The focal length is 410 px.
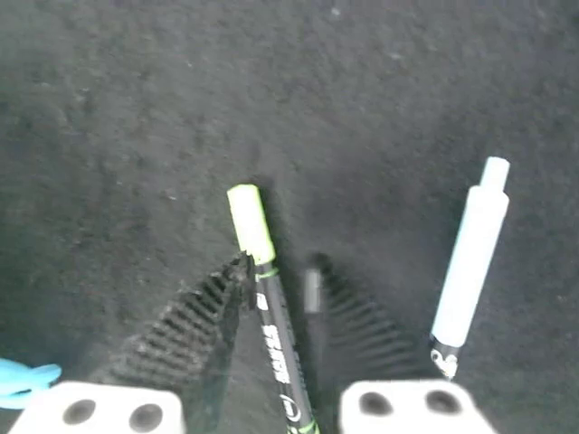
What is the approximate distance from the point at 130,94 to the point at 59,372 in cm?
10.5

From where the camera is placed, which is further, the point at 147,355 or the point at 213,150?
the point at 213,150

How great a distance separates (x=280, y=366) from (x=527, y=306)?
91 millimetres

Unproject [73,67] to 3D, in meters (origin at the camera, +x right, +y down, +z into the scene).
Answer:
(-0.066, -0.046, 0.129)

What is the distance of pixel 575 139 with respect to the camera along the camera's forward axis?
12.8cm

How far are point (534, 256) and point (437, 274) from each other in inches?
1.28

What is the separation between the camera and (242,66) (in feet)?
0.416

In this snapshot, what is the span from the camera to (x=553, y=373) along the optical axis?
0.510 feet

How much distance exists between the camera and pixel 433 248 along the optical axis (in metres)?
0.142

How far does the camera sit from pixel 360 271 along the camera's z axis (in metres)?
0.146

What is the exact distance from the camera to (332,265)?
0.146 metres

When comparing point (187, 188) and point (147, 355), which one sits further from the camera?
point (187, 188)

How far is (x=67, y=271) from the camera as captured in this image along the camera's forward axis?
151mm

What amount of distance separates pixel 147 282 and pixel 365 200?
0.277ft

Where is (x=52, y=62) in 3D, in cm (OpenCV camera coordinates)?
(-7.3, -4.7, 12.9)

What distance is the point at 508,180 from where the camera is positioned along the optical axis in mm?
133

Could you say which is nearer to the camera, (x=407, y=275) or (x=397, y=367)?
(x=397, y=367)

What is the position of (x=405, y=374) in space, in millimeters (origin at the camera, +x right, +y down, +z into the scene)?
(25, 33, 84)

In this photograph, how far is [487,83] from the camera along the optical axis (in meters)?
0.125

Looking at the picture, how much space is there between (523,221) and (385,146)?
5.3 cm

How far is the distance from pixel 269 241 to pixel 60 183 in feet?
0.245
